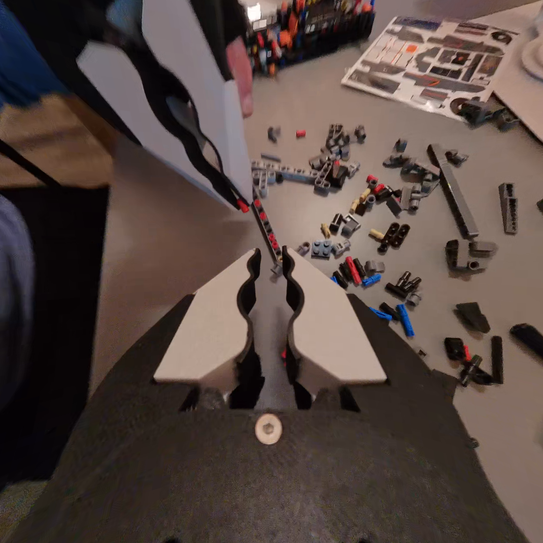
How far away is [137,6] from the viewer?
0.355 feet

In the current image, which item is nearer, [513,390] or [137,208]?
[513,390]

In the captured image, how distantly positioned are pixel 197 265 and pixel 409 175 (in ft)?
0.72

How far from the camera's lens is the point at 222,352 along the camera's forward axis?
7.0cm

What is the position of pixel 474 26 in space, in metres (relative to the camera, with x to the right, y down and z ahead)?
(0.248, -0.300, 0.279)

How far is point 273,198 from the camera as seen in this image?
0.741ft

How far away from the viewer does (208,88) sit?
0.11m

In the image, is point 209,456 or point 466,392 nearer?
point 209,456

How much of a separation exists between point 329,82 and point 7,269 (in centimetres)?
42.2

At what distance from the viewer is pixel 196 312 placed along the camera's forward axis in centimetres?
8.4

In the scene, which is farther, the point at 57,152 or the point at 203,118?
the point at 57,152

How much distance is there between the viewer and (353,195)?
21.8cm

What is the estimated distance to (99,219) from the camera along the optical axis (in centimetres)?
34.0

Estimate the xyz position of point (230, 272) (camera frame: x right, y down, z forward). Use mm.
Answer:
(-19, 0, 107)

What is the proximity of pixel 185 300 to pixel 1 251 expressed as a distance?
0.30 meters

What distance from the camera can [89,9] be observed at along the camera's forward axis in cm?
10.0

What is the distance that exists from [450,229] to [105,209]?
44.3 centimetres
